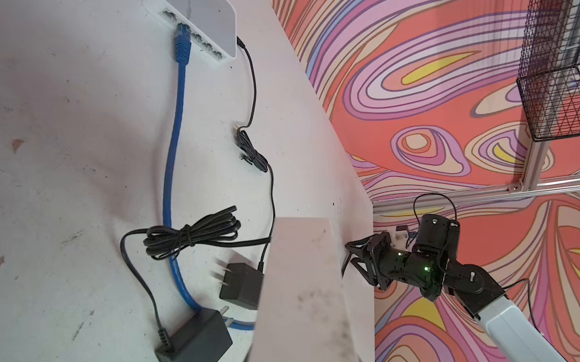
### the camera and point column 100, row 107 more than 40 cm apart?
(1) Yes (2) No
2

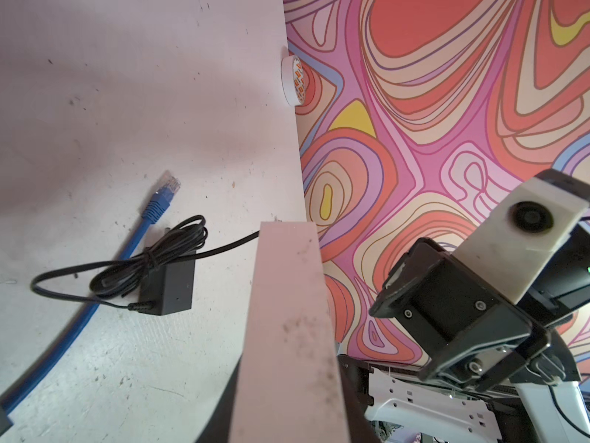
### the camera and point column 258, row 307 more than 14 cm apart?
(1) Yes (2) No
2

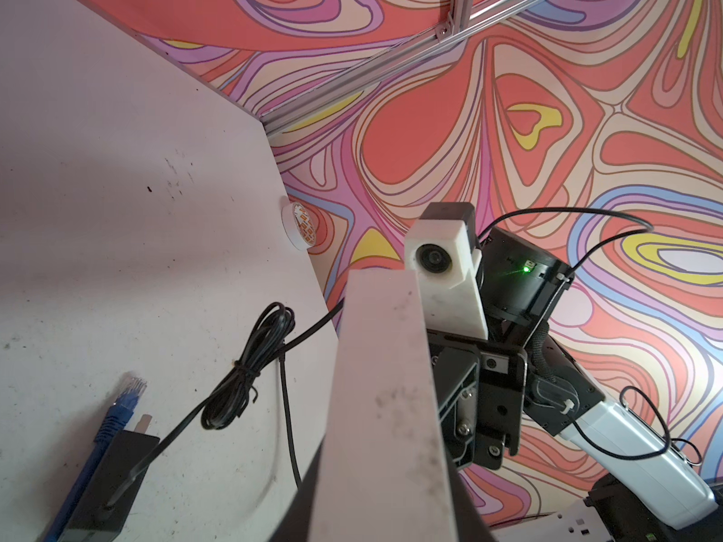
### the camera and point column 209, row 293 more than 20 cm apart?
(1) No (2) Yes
2

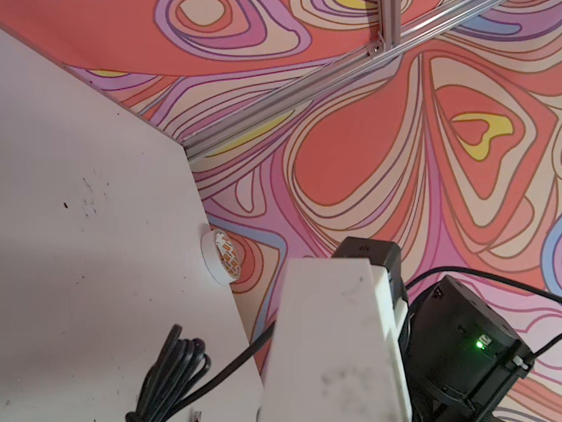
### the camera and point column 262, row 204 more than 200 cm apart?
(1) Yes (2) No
2

